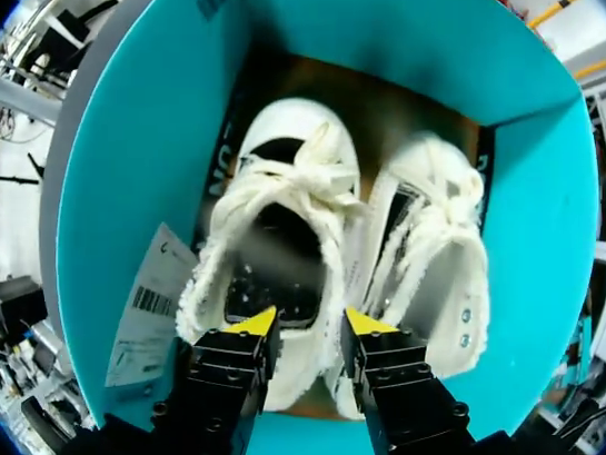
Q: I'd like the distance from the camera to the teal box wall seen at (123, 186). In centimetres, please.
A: 8.5
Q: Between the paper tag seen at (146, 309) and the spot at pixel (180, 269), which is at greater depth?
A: spot at pixel (180, 269)
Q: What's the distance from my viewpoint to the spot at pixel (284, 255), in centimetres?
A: 13.9
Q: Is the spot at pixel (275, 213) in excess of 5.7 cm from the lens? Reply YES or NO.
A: YES.
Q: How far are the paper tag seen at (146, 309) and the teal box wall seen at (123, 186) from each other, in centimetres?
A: 7.9
